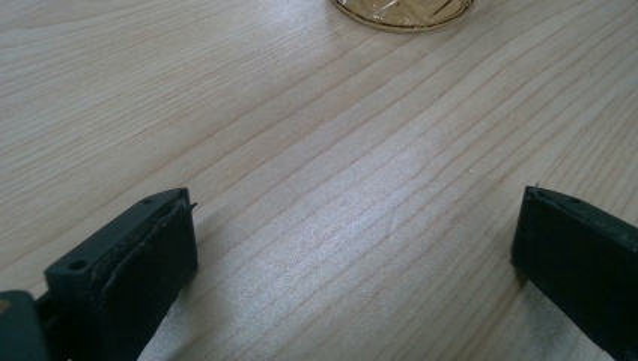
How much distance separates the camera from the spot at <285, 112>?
12.4 cm

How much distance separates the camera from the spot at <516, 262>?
9.6 cm

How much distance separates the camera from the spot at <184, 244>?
7.8 cm

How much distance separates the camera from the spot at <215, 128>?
12.0 cm

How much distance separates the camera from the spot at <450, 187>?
10.9 cm

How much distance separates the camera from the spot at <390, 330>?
9.0 cm

